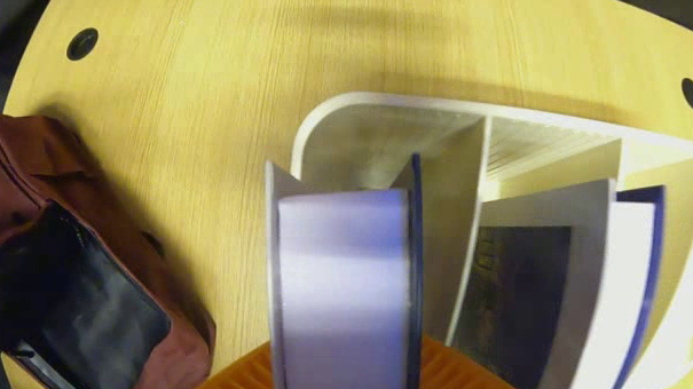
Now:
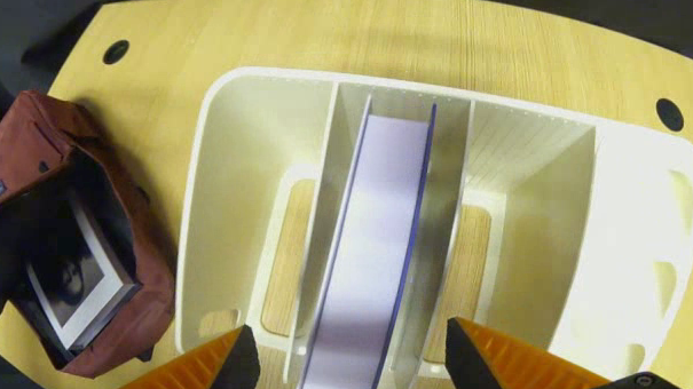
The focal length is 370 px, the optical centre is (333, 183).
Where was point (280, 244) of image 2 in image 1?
hidden
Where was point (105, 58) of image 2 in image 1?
[70, 53]
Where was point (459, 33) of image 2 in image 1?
[495, 9]
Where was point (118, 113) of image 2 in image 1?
[96, 120]
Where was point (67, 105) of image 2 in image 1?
[32, 124]
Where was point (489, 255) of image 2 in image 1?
hidden
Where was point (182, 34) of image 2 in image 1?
[163, 16]
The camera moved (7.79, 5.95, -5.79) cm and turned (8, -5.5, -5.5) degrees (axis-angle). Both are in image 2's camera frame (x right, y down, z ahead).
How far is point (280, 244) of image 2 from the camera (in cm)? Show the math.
In image 1: hidden, so can't triangulate
Estimated depth ≈ 36.7 cm
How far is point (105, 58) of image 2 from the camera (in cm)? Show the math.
In image 1: (70, 53)
Lens distortion: too large to triangulate
Estimated depth ≈ 51.2 cm
